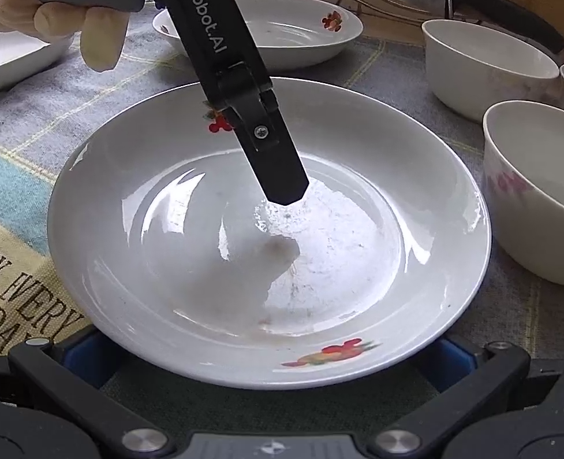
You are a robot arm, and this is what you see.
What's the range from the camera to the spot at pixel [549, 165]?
21.0 cm.
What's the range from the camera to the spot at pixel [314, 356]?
12.5 cm.
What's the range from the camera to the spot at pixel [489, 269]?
18.5 cm.
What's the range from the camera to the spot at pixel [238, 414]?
13.3 cm.
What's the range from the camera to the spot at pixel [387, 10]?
40.8 cm.
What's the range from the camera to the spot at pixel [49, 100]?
28.4 cm.
